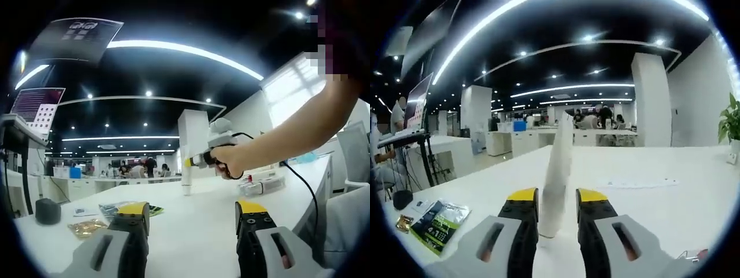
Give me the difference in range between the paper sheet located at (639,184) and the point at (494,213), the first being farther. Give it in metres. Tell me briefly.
by 0.09 m
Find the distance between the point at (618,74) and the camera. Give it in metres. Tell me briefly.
It's about 3.31 m away.
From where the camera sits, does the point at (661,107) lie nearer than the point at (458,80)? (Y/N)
Y
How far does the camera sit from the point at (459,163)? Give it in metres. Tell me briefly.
The point at (459,163) sits about 1.34 m away.
